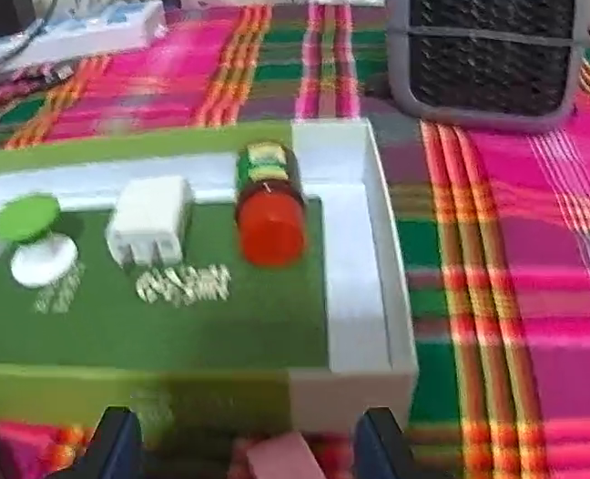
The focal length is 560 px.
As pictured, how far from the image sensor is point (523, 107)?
0.295m

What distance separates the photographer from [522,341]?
202 mm

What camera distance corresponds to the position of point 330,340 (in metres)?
0.207

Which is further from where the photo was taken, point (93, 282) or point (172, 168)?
point (172, 168)

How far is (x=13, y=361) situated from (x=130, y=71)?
0.291 metres

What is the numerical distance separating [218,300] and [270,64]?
0.249 meters

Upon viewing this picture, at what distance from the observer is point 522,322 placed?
0.209 meters

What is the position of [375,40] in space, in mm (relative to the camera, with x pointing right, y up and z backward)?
(69, 167, -447)

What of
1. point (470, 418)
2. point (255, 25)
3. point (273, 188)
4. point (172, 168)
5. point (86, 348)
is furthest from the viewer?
point (255, 25)

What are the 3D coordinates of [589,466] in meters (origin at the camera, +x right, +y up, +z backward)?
(0.102, -0.074, -0.159)

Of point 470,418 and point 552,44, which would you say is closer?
point 470,418

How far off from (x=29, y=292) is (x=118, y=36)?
12.01 inches

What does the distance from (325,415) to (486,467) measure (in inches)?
2.25

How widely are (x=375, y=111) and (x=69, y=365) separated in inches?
9.02

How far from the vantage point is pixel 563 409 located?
0.584 feet

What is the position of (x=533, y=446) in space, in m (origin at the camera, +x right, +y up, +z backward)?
(0.082, -0.068, -0.168)

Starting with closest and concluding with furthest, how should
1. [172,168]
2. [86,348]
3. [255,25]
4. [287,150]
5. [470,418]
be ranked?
[470,418] < [86,348] < [287,150] < [172,168] < [255,25]

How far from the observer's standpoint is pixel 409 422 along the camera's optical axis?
0.588 ft

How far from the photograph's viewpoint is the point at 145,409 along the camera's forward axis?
0.168 meters

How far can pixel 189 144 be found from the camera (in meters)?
0.270

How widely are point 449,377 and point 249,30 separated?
0.386 meters

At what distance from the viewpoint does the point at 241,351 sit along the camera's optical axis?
0.205 m

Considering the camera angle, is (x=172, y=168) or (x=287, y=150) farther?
(x=172, y=168)
